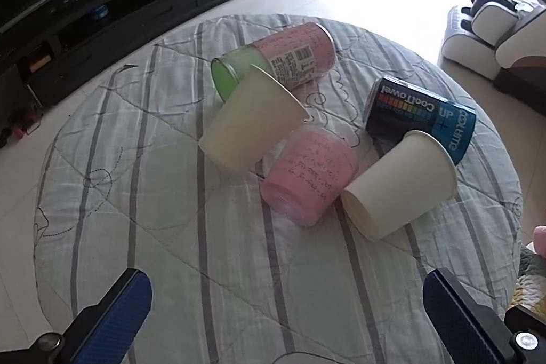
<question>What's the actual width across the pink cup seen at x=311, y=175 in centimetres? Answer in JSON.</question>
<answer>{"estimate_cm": 6.1}</answer>
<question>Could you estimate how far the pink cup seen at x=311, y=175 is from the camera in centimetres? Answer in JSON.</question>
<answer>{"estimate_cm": 26.2}</answer>
